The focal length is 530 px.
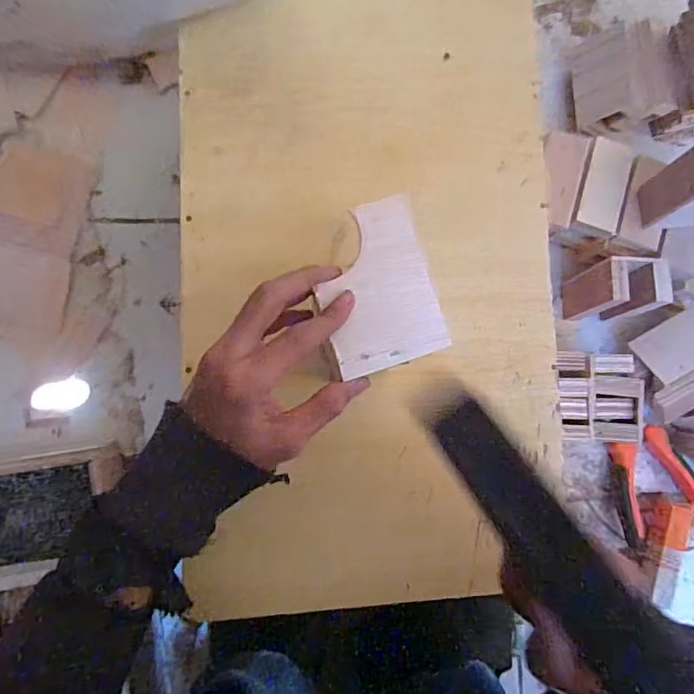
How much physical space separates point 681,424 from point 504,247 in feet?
0.947

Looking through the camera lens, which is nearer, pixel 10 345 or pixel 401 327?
pixel 401 327

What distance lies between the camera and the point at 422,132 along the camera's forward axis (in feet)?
1.465

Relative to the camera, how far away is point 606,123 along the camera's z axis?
22.25 inches

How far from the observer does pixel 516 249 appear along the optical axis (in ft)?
1.449

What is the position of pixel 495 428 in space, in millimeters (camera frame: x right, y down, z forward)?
(123, 67, 428)

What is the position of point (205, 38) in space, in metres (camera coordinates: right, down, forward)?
(-0.112, -0.247, 0.433)

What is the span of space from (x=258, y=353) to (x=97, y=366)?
0.967 feet

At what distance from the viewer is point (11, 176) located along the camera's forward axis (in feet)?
1.718

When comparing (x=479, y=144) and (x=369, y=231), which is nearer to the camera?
(x=369, y=231)

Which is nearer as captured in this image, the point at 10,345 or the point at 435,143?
the point at 435,143

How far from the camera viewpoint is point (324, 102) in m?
0.437

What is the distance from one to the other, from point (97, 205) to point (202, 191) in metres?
0.178

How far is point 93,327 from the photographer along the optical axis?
52.8cm

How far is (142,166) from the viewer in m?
0.552

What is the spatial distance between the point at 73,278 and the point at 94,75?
8.17 inches

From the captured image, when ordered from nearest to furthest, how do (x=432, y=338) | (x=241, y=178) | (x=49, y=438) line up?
(x=432, y=338) → (x=241, y=178) → (x=49, y=438)

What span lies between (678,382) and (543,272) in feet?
0.647

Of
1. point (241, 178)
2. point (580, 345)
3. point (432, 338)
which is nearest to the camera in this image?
point (432, 338)

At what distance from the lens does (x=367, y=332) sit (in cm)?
32.3

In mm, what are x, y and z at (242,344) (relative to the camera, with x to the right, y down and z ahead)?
(-57, -1, 298)

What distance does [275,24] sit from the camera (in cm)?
44.1

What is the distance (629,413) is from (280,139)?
39.1cm
